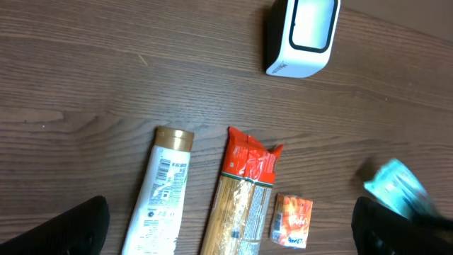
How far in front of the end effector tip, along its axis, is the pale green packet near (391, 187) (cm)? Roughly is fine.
23 cm.
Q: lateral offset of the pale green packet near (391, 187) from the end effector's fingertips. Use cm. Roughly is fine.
Right 28 cm.
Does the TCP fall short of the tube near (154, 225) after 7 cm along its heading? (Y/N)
Y.
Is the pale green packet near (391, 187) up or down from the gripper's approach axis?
Down.
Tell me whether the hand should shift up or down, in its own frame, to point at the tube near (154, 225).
Down.
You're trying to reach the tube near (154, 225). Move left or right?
Left.
